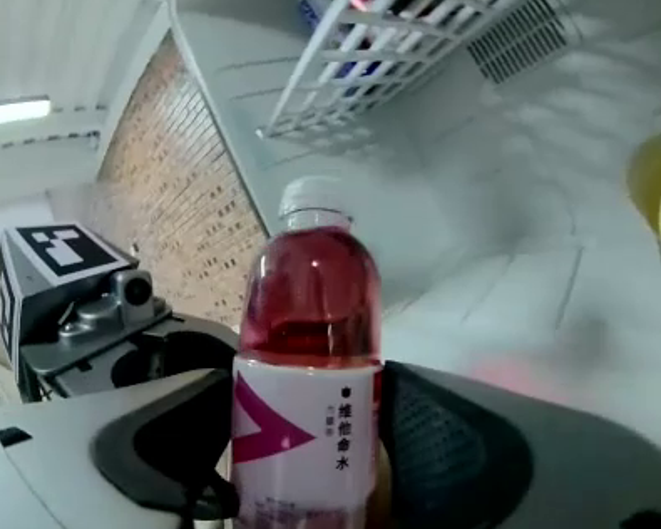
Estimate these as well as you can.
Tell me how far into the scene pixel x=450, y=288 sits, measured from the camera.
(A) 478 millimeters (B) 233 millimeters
B
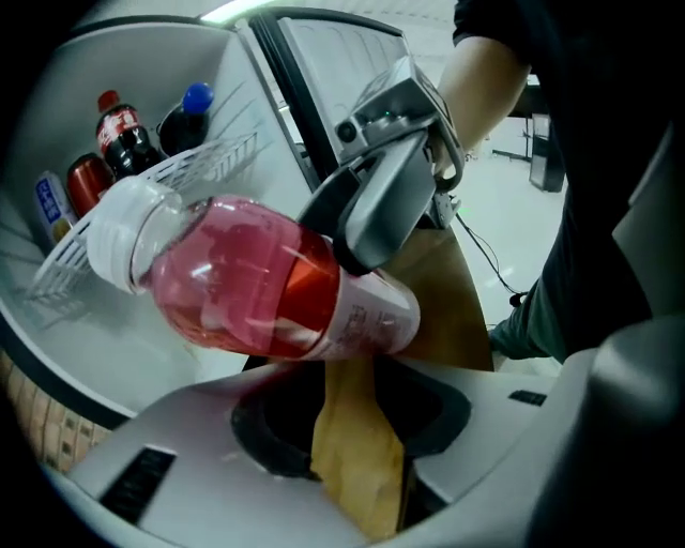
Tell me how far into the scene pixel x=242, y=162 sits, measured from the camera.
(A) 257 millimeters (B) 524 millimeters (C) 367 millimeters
A
